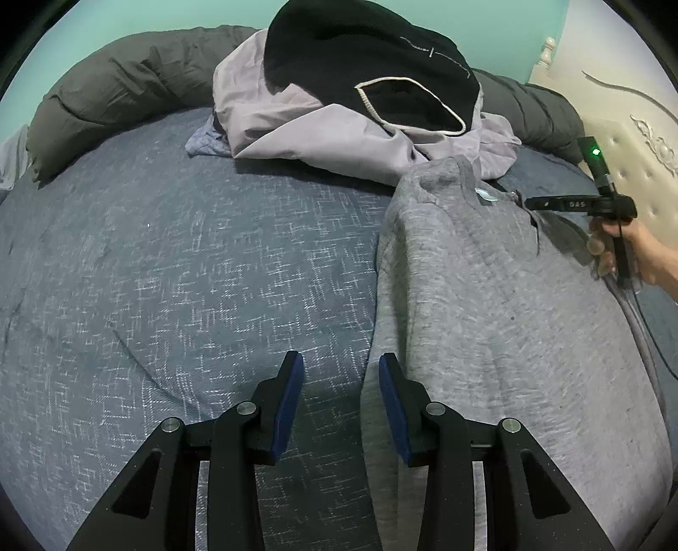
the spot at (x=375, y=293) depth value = 19.0 cm
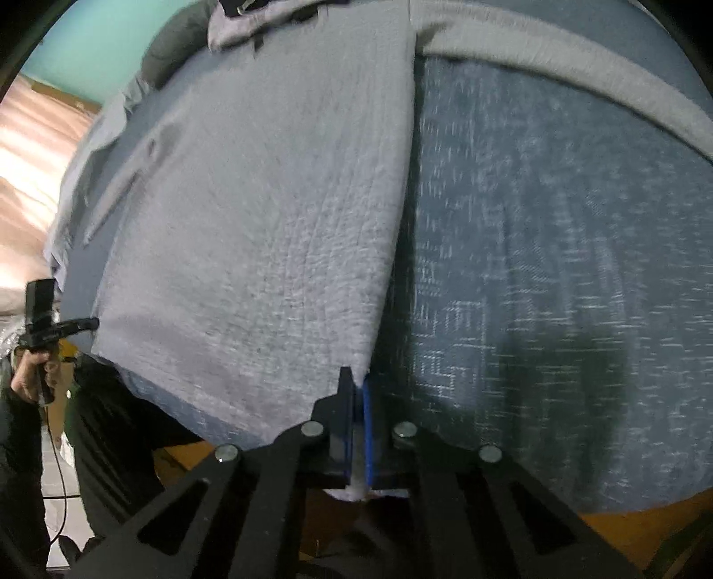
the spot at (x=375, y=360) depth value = 15.9 cm
